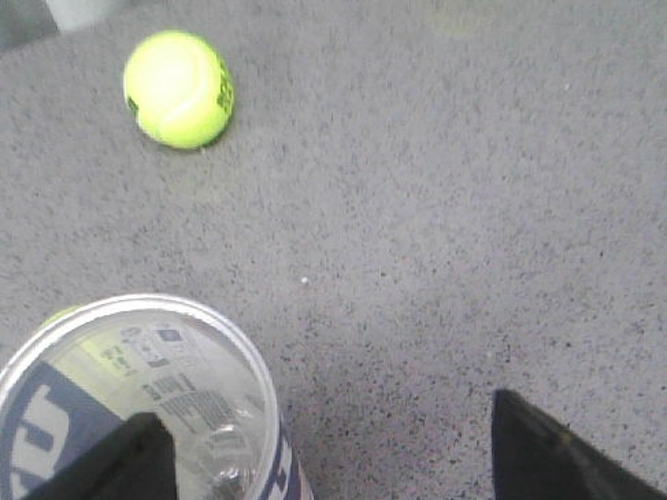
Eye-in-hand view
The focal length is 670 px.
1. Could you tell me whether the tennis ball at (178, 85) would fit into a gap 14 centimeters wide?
yes
